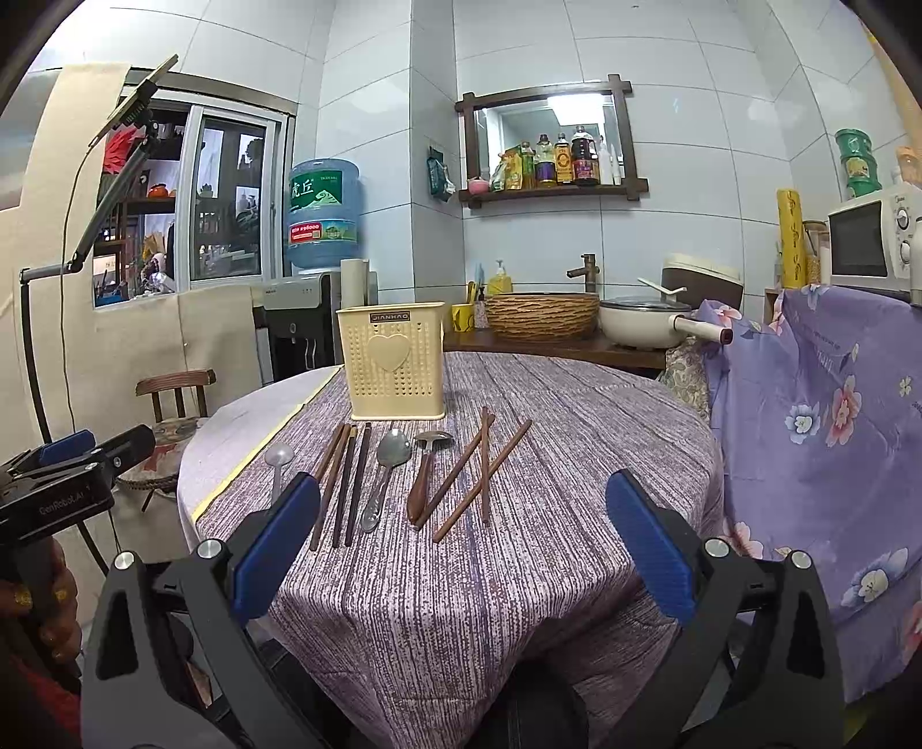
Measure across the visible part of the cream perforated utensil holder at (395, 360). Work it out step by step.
Actual size ≈ 13.2 cm
Edge pixels: (344, 361), (442, 361)
Size in the image = 442 - 344 = 98 px
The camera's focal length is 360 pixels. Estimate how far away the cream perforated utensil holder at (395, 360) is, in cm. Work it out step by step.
Depth = focal length · actual size / size in the image = 360 · 13.2 / 98 = 48.5 cm
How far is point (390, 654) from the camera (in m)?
0.164
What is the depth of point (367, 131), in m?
1.092
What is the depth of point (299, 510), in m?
0.093
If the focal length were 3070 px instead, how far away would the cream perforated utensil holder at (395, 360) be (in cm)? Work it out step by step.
Depth = focal length · actual size / size in the image = 3070 · 13.2 / 98 = 413.5 cm
